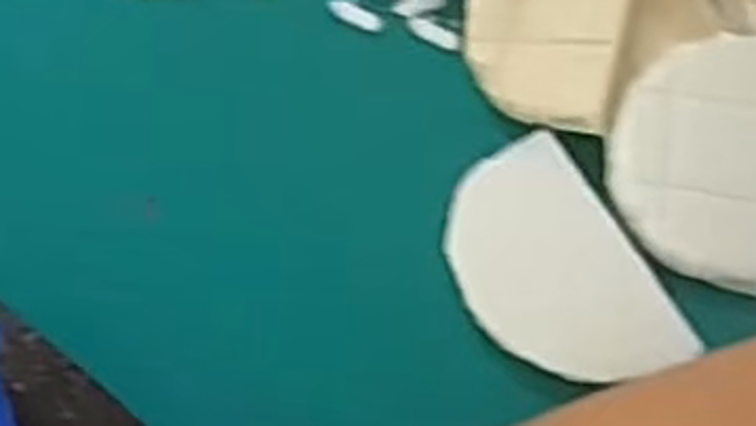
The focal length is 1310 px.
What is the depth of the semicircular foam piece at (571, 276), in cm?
31.5
